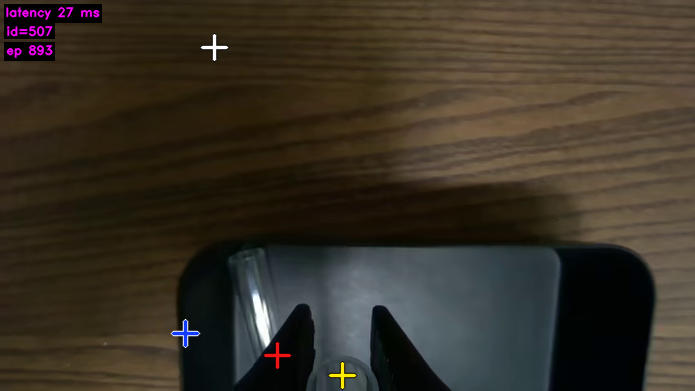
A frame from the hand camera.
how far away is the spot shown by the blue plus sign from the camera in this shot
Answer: 13.1 centimeters.
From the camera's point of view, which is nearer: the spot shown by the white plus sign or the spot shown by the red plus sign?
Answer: The spot shown by the red plus sign.
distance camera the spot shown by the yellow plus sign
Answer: 17.7 centimeters.
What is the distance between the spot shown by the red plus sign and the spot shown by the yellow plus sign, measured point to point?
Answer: 12.3 centimeters.
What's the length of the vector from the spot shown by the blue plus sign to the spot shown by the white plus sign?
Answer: 12.4 centimeters.
